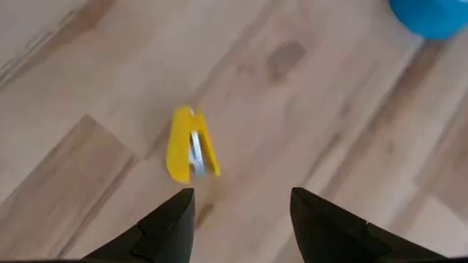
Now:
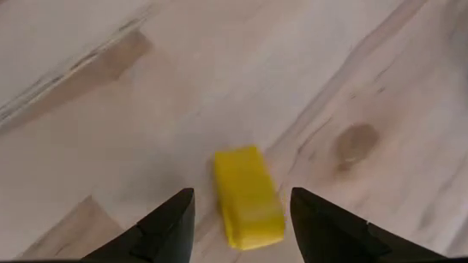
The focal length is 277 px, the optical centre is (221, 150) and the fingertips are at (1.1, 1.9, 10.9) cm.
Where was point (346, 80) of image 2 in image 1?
[275, 10]
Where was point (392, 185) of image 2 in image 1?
[317, 86]
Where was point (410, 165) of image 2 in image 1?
[331, 70]
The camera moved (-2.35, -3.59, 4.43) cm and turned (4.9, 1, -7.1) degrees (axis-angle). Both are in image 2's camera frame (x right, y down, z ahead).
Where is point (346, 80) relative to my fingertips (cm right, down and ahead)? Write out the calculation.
Match in image 1: (275, 10)
Lens distortion: small
Without the rotation = (275, 10) rotated by (-4.9, -1, 7.1) degrees = (283, 46)
Disparity in x = 283 - 346 = -63 px
Pixels from centre = 283 - 221 = 62 px
Depth = (focal length × move right - pixels from centre × move ahead) / disparity = (277 × (-2.35) - 62 × 4.43) / (-63) = (-650.95 - 274.66) / (-63) = -925.61 / (-63) = 14.7 cm
Right of the camera = (x - centre x) × depth / focal length = (346 - 221) × 14.7 / 277 = 6.6 cm
Down from the camera = (y - centre y) × depth / focal length = (80 - 150) × 14.7 / 277 = -3.7 cm
From the fingertips = (right, down, depth) - fingertips = (6.6, -3.7, 14.7) - (1.1, 1.9, 10.9) = (5.5, -5.6, 3.8) cm
Between the fingers? no
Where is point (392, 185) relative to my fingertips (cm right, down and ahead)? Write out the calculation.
Match in image 1: (317, 86)
Lens distortion: small
Without the rotation = (317, 86) rotated by (-4.9, -1, 7.1) degrees = (316, 123)
Disparity in x = 316 - 392 = -76 px
Pixels from centre = 316 - 221 = 95 px
Depth = (focal length × move right - pixels from centre × move ahead) / disparity = (277 × (-2.35) - 95 × 4.43) / (-76) = (-650.95 - 420.85) / (-76) = -1071.8 / (-76) = 14.1 cm
Right of the camera = (x - centre x) × depth / focal length = (392 - 221) × 14.1 / 277 = 8.7 cm
Down from the camera = (y - centre y) × depth / focal length = (185 - 150) × 14.1 / 277 = 1.8 cm
From the fingertips = (right, down, depth) - fingertips = (8.7, 1.8, 14.1) - (1.1, 1.9, 10.9) = (7.6, -0.1, 3.2) cm
Between the fingers? no
